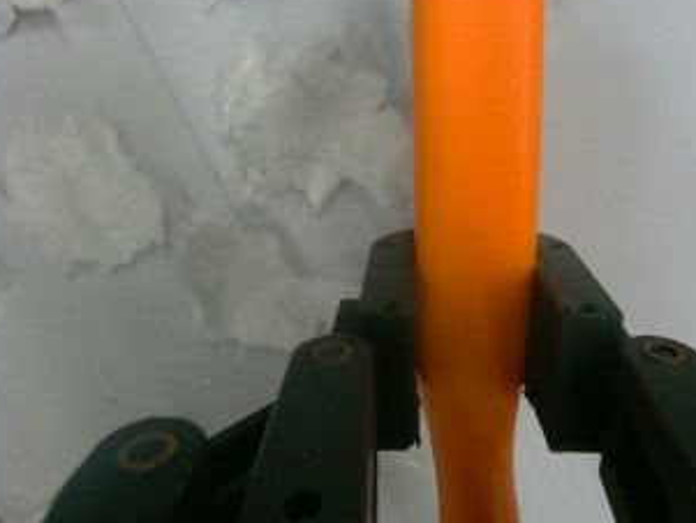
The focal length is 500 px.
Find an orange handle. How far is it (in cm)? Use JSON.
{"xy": [479, 8], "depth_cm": 7.9}
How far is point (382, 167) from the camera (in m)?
0.18
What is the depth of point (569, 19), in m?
0.19
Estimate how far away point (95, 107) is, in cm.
16.7
